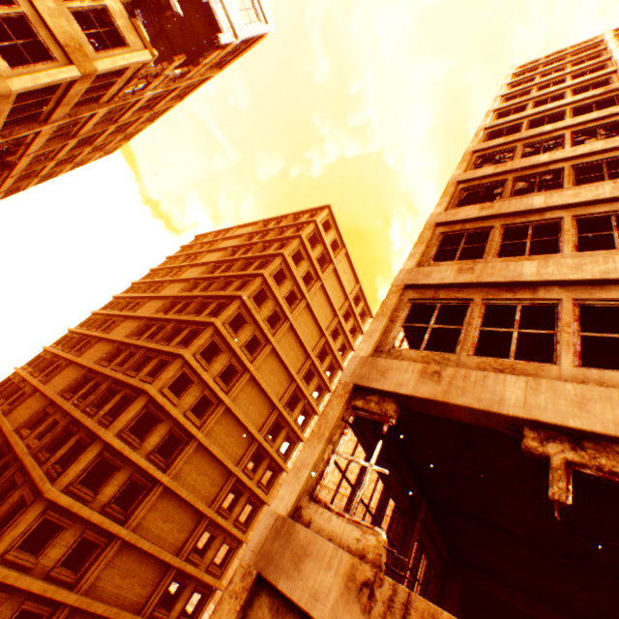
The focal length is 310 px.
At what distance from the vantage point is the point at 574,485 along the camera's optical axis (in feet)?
16.0

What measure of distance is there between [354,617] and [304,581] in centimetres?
67

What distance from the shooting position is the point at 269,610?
3.65m

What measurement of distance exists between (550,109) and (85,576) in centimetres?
3136

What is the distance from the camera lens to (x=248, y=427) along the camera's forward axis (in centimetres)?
2431

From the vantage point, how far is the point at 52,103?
12445mm

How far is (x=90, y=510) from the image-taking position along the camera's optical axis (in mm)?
16141

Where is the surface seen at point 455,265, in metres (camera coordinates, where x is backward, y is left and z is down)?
(-7.38, -3.47, -1.05)

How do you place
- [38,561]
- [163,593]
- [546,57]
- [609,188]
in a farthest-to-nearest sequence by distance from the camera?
[546,57] → [163,593] → [38,561] → [609,188]

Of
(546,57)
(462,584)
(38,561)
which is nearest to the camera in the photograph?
(462,584)

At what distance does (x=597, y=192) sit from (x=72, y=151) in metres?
30.2

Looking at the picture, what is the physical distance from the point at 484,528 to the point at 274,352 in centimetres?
2065

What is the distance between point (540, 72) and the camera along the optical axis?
1856cm

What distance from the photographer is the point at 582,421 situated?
3750 mm

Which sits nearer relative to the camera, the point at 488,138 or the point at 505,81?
the point at 488,138

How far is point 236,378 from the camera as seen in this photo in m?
23.7

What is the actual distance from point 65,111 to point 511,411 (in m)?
19.4

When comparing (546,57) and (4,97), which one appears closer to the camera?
(4,97)

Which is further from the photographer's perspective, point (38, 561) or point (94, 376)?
point (94, 376)

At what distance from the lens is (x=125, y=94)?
16.2m

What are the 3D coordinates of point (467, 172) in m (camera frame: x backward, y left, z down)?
(-11.10, -5.67, -4.91)

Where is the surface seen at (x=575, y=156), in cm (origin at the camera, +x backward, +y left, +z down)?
(-891, -767, -442)

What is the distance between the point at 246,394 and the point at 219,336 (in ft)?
17.9
